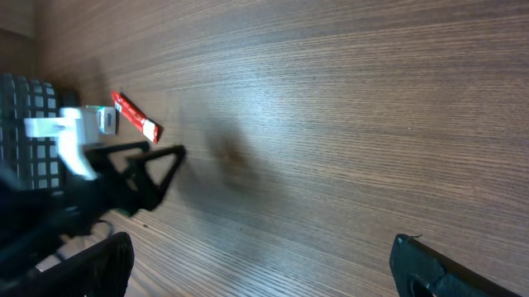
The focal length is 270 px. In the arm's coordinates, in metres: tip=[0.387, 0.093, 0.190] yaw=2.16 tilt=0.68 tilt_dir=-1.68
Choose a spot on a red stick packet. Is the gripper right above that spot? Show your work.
Red stick packet: at (150, 128)
Going straight down, the gripper lands at: (369, 182)
Gap right in the picture ≈ -0.351 m
Gap up in the picture ≈ 0.064 m
Picture right, in the arm's axes = (cos(yaw), sin(yaw)) = (cos(2.16), sin(2.16)) = (-0.556, 0.831)
Picture up, in the arm's axes = (-sin(yaw), cos(yaw)) = (-0.831, -0.556)
Move = gap right × picture right + gap up × picture up = -0.351 × (-0.556, 0.831) + 0.064 × (-0.831, -0.556) = (0.142, -0.327) m
New position = tip + move = (0.387, 0.093) + (0.142, -0.327) = (0.529, -0.234) m
Length of the move = √(0.142² + (-0.327)²) = 0.357 m
Lined up (within 0.02 m)? 0.357 ≥ 0.02, so no
